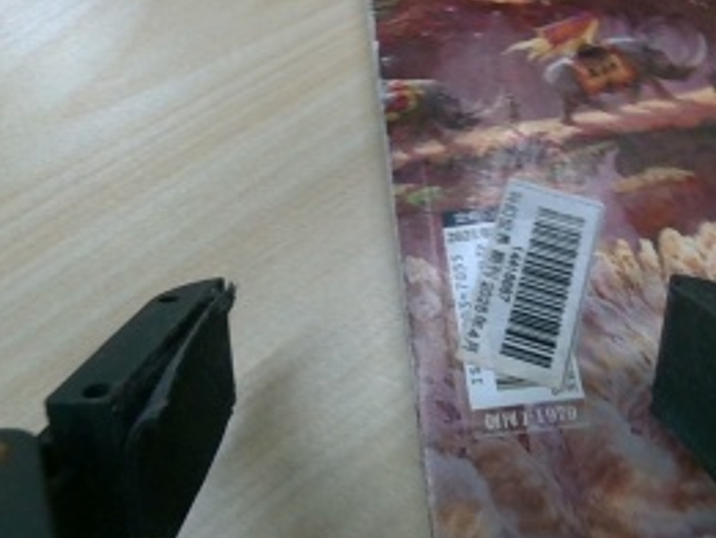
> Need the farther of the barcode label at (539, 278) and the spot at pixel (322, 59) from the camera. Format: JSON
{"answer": "spot at pixel (322, 59)"}
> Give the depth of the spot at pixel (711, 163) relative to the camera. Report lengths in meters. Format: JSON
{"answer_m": 0.120}
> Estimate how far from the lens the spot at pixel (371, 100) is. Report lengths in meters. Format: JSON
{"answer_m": 0.140}
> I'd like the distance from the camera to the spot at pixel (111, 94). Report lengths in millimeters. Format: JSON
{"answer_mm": 148}
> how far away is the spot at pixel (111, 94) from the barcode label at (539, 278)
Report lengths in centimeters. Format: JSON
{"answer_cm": 11.0}
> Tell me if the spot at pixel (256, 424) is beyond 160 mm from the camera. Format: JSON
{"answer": false}
